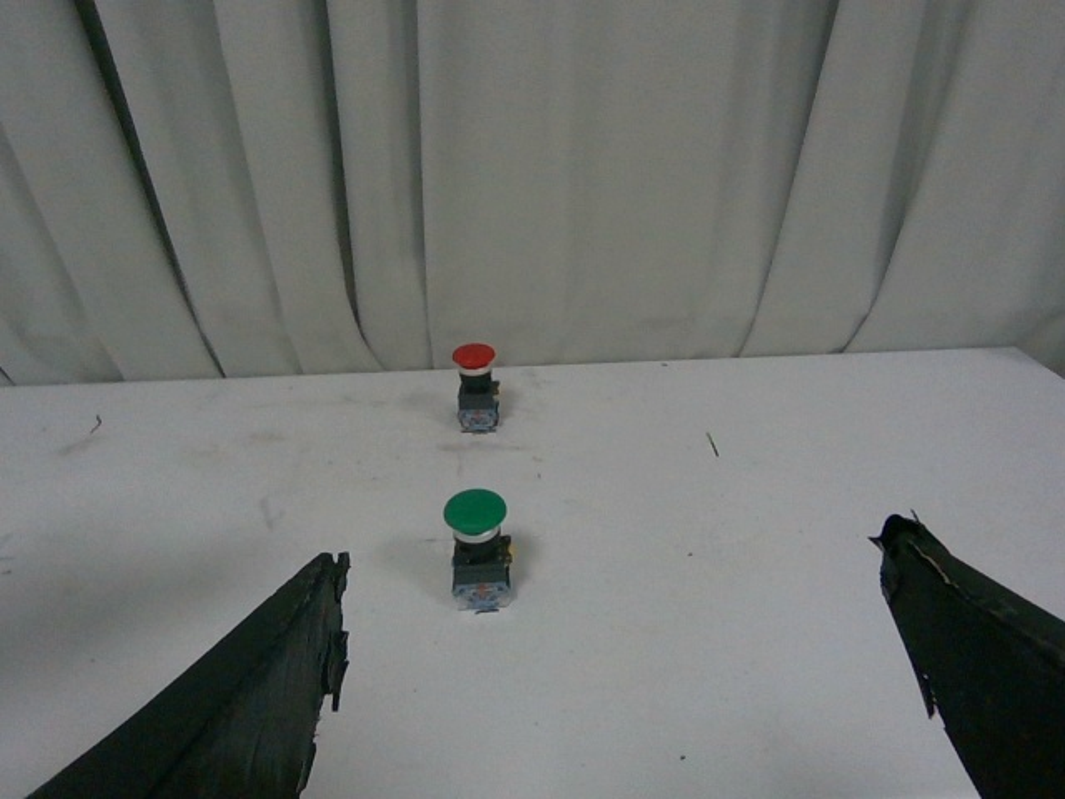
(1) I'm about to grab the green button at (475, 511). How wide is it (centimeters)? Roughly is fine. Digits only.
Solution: 4
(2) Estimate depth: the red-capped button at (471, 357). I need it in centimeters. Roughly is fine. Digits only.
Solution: 58
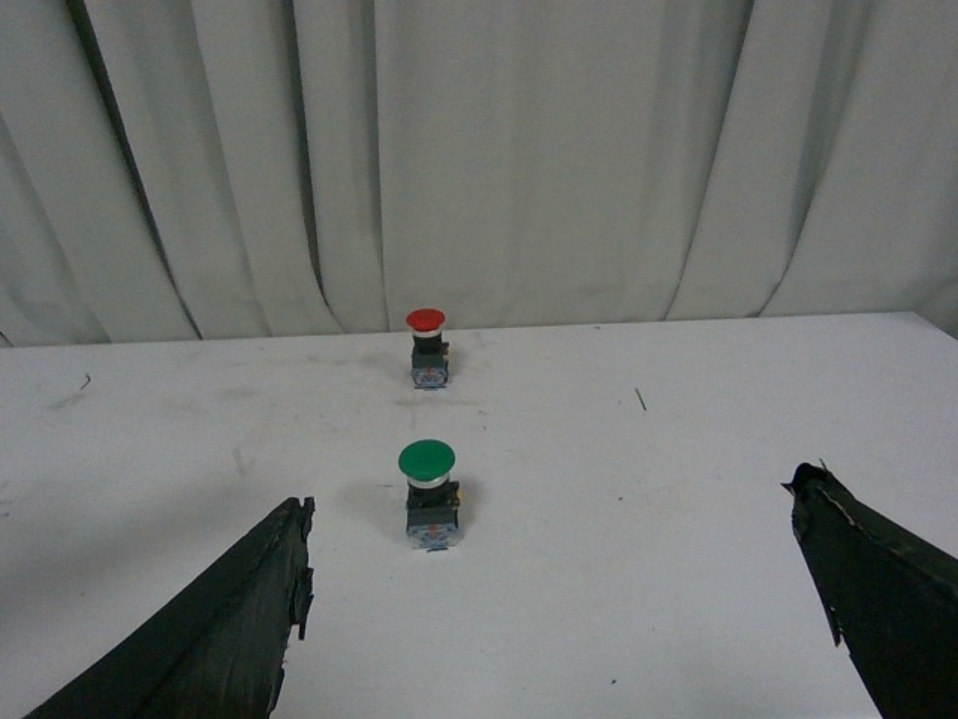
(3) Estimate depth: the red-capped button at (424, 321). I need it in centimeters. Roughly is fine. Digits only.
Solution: 58
